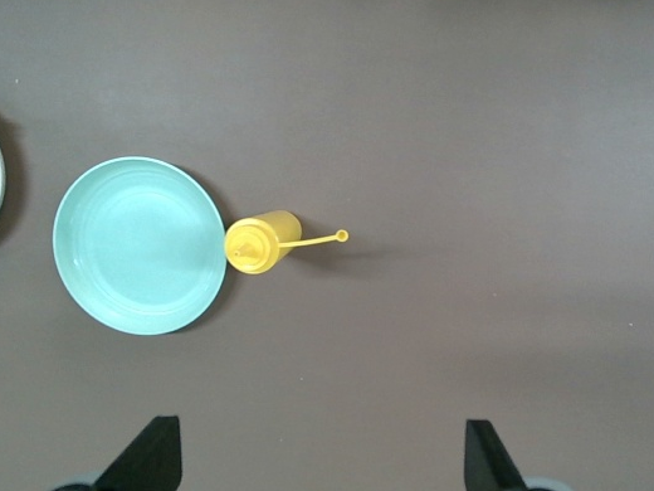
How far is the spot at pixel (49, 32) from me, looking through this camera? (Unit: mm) 558
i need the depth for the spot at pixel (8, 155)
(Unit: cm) 58
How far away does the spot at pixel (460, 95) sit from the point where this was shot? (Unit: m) 0.51
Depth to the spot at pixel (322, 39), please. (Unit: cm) 52
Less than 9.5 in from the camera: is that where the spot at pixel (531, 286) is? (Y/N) N
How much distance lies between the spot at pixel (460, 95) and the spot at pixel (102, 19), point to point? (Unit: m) 0.40
